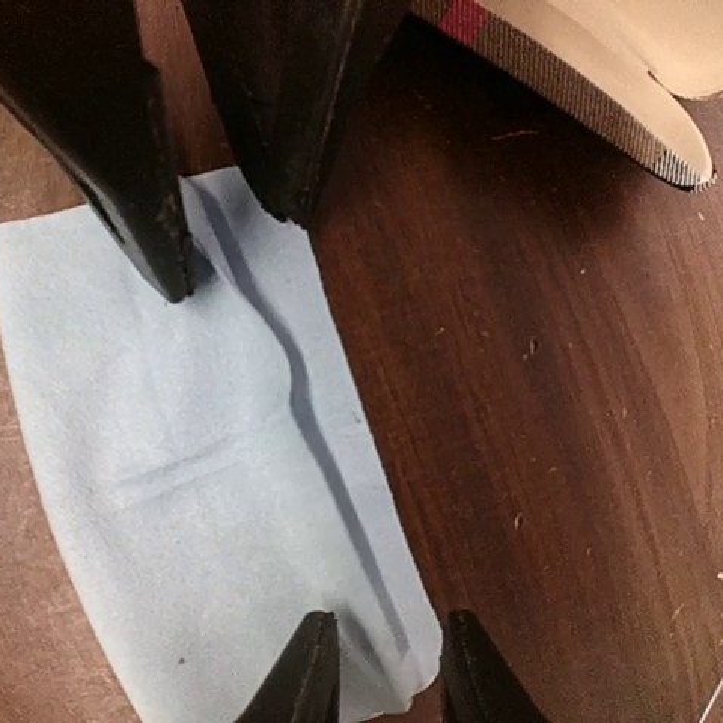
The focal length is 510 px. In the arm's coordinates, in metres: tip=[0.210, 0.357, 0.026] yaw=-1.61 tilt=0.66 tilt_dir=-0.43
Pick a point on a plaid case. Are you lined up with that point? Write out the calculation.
Plaid case: pixel (463, 21)
Spot straight below the gripper: (370, 610)
Gap right in the image ≈ 0.015 m
Gap up in the image ≈ 0.137 m
Image right, in the arm's axes = (cos(yaw), sin(yaw)) = (cos(-1.61), sin(-1.61)) = (-0.039, -0.999)
Image up, in the arm's axes = (-sin(yaw), cos(yaw)) = (0.999, -0.039)
Move = gap right * image right + gap up * image up = 0.015 * (-0.039, -0.999) + 0.137 * (0.999, -0.039) = (0.136, -0.020) m
New position = tip + move = (0.210, 0.357) + (0.136, -0.020) = (0.346, 0.337) m
Distance to move = sqrt(0.136^2 + (-0.020)^2) = 0.137 m
Lined up (within 0.02 m)? 0.137 >= 0.02, so no
